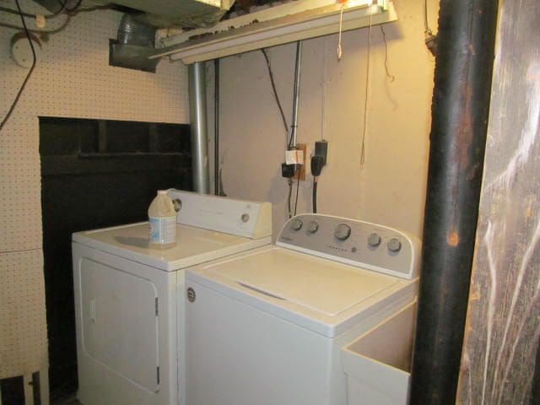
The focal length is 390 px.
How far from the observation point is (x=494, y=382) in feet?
2.51

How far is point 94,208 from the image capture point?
6.82ft

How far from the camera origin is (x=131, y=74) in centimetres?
212

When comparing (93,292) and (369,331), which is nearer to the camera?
(369,331)

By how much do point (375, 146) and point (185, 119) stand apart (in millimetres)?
1215

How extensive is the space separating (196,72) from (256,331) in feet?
5.52

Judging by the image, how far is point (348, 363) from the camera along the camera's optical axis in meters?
1.05

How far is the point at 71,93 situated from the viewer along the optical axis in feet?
6.26

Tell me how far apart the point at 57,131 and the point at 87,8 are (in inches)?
24.3

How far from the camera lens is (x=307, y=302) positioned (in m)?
1.15

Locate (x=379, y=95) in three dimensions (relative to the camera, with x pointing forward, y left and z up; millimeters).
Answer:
(1742, -488, 477)

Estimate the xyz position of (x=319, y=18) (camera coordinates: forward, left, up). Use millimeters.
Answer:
(1540, -195, 725)

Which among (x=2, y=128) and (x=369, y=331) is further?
(x=2, y=128)

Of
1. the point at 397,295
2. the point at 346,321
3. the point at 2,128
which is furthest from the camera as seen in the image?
the point at 2,128

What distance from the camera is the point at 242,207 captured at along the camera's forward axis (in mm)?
1828

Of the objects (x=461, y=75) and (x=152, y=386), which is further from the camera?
(x=152, y=386)

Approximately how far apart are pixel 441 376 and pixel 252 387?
0.63 meters

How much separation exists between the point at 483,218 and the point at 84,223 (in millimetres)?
1909

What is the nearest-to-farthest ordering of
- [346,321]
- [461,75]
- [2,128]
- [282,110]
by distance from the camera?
1. [461,75]
2. [346,321]
3. [2,128]
4. [282,110]

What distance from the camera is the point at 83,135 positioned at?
2004 mm

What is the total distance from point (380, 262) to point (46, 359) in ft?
5.58

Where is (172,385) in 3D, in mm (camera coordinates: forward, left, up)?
(1458, 364, -683)

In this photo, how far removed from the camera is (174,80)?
2332mm
